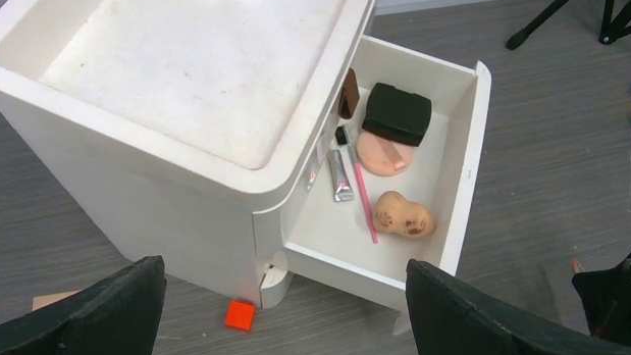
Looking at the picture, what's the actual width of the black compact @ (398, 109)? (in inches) 2.5
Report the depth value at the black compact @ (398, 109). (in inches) 17.6
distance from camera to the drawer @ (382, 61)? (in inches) 17.7
